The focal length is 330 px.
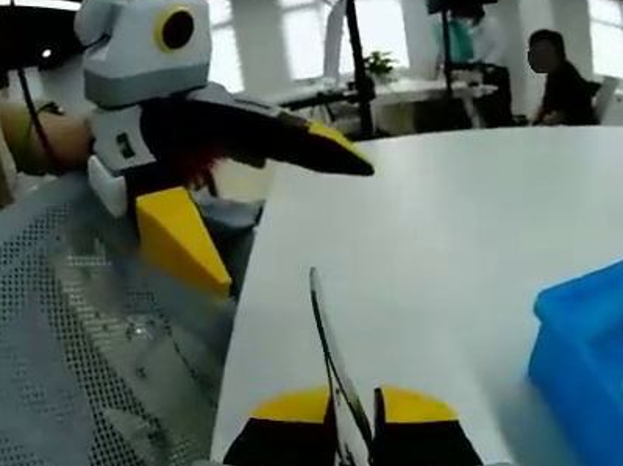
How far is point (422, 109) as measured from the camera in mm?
2440

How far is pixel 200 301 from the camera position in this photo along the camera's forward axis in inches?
9.26

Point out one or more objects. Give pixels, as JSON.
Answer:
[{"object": "tweezers", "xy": [330, 359]}]

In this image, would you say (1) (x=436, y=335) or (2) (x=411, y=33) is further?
(2) (x=411, y=33)

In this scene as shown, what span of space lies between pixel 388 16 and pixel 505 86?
2.258m

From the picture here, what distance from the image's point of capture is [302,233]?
34.8 cm

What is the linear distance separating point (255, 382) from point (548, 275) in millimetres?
227

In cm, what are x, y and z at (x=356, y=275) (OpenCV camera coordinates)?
(3.6, 3.4, 26.3)

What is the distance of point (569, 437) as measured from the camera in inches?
3.86

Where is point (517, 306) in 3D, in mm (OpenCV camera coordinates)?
(140, 52, 191)

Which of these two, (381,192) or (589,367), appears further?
(381,192)

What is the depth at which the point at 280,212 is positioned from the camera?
40.5 cm

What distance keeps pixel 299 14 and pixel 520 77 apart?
3006 mm

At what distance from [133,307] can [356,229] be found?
0.223 metres

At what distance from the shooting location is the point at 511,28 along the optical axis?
3086mm

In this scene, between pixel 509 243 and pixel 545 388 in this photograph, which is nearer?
pixel 545 388

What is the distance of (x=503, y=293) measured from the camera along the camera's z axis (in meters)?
0.205

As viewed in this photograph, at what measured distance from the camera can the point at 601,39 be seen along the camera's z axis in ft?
8.335
